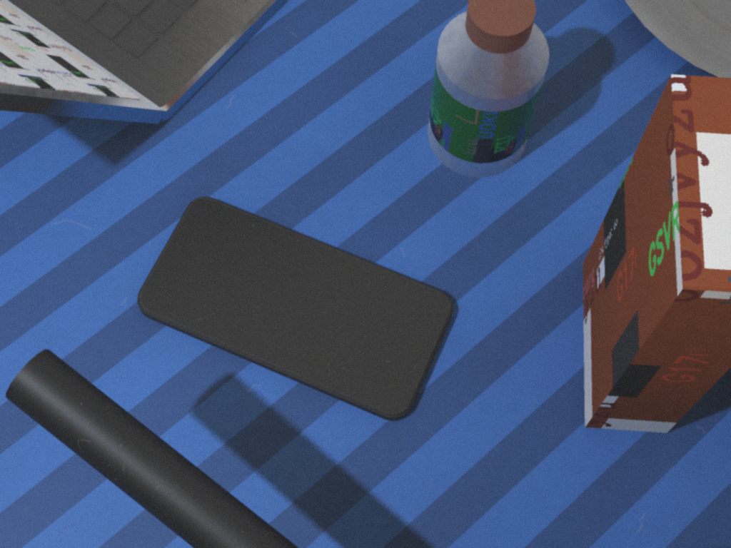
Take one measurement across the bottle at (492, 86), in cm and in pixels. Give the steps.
Actual span: about 5.0 cm
Edges: (434, 80), (540, 92)
Span in the image = sqrt((540 - 434)^2 + (92 - 80)^2) = 107 px
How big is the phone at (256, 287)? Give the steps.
Actual span: about 14.4 cm
Edges: (163, 248), (431, 362)
Span in the image = sqrt((431 - 163)^2 + (362 - 248)^2) = 291 px
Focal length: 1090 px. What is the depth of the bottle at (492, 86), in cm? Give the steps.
Distance = focal length * actual span / span in the image = 1090 * 5.0 / 107 = 50.9 cm
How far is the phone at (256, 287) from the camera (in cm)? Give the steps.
Distance = focal length * actual span / span in the image = 1090 * 14.4 / 291 = 53.9 cm
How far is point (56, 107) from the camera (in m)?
0.488
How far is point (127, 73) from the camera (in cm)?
58.0
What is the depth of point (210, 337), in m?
0.525
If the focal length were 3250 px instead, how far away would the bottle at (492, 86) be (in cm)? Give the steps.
Distance = focal length * actual span / span in the image = 3250 * 5.0 / 107 = 151.9 cm
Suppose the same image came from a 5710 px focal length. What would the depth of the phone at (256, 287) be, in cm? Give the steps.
Distance = focal length * actual span / span in the image = 5710 * 14.4 / 291 = 282.6 cm
